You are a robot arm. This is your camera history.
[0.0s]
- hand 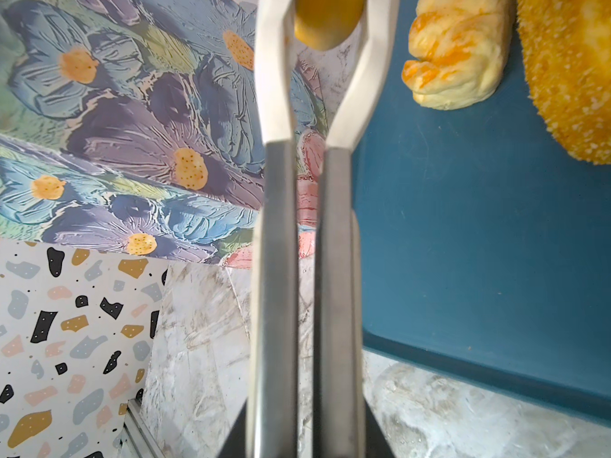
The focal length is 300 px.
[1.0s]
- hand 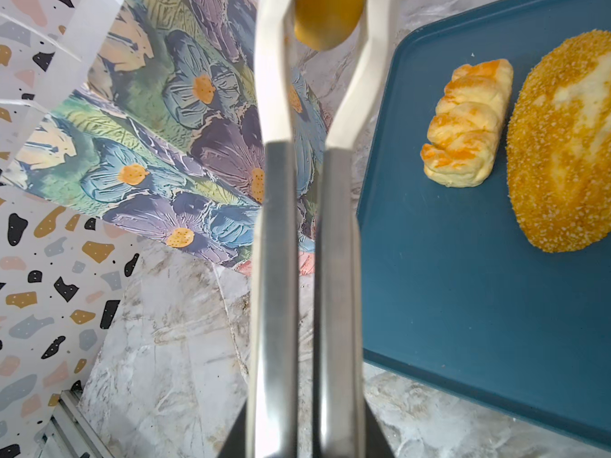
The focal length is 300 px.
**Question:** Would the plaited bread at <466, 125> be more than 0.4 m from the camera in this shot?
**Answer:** no

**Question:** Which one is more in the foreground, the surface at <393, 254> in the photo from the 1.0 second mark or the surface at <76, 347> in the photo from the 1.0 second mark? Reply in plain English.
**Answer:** Looking at the surface at <393, 254> in the photo from the 1.0 second mark and the surface at <76, 347> in the photo from the 1.0 second mark, what sits nearer the lens is the surface at <393, 254> in the photo from the 1.0 second mark.

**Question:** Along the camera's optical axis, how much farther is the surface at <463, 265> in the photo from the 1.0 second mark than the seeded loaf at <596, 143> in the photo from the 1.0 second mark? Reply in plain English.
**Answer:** The surface at <463, 265> in the photo from the 1.0 second mark is more remote from the camera than the seeded loaf at <596, 143> in the photo from the 1.0 second mark by 0.073 m.

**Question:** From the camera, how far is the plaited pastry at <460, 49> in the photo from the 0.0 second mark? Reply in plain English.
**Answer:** The distance from the camera to the plaited pastry at <460, 49> in the photo from the 0.0 second mark is 0.182 m.

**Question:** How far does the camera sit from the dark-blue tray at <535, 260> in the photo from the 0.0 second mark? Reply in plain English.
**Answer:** In camera coordinates, the dark-blue tray at <535, 260> in the photo from the 0.0 second mark has a depth of 0.171 m.

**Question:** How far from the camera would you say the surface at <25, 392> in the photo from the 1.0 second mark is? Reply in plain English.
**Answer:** The camera sees the surface at <25, 392> in the photo from the 1.0 second mark at a depth of 0.548 m.

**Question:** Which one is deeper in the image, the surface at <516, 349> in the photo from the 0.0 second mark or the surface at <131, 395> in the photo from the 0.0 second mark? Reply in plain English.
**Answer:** Out of the surface at <131, 395> in the photo from the 0.0 second mark and the surface at <516, 349> in the photo from the 0.0 second mark, the one further from the camera is the surface at <131, 395> in the photo from the 0.0 second mark.

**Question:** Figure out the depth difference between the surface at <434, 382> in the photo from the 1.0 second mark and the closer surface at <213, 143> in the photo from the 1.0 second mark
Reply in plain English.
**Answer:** How much farther the surface at <434, 382> in the photo from the 1.0 second mark is than the surface at <213, 143> in the photo from the 1.0 second mark from the camera: 0.052 m.

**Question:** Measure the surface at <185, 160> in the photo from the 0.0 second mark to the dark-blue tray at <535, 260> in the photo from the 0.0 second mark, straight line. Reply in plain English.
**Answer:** Taking depth into account, the surface at <185, 160> in the photo from the 0.0 second mark and the dark-blue tray at <535, 260> in the photo from the 0.0 second mark are 0.215 m apart.

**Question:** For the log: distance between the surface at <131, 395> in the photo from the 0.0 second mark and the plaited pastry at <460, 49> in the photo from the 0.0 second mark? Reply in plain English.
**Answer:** Measured point to point, the surface at <131, 395> in the photo from the 0.0 second mark and the plaited pastry at <460, 49> in the photo from the 0.0 second mark are 0.775 m apart.

